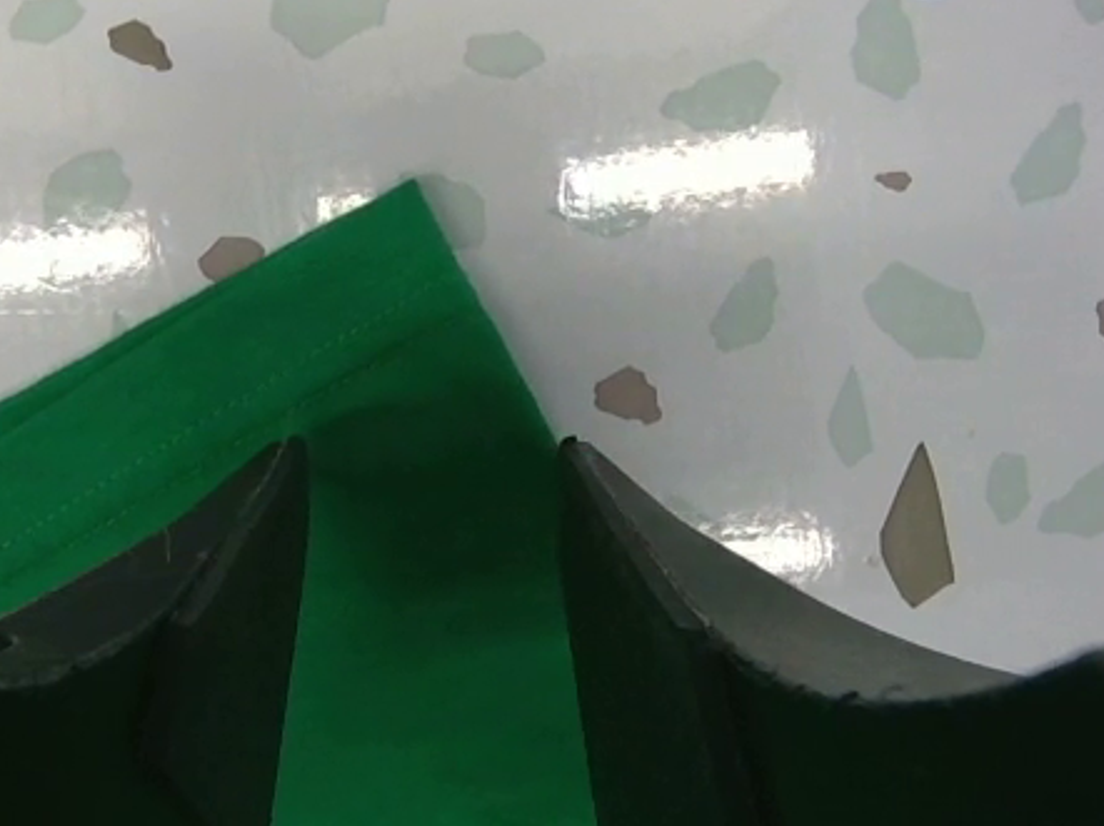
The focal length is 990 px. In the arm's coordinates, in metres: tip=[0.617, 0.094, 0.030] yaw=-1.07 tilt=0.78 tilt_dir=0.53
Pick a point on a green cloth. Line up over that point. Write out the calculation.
Green cloth: at (435, 807)
Going straight down, the gripper lands at: (429, 455)
Offset right in the image ≈ 0.001 m
Offset up in the image ≈ -0.062 m
Image right, in the arm's axes = (cos(yaw), sin(yaw)) = (cos(-1.07), sin(-1.07)) = (0.480, -0.877)
Image up, in the arm's axes = (-sin(yaw), cos(yaw)) = (0.877, 0.480)
Move = offset right * image right + offset up * image up = 0.001 * (0.480, -0.877) + (-0.062) * (0.877, 0.480) = (-0.054, -0.031) m
Goal = tip + move = (0.617, 0.094) + (-0.054, -0.031) = (0.563, 0.063) m
Length of the move = sqrt((-0.054)^2 + (-0.031)^2) = 0.062 m
Already lined up (within 0.02 m)? 0.062 >= 0.02, so no
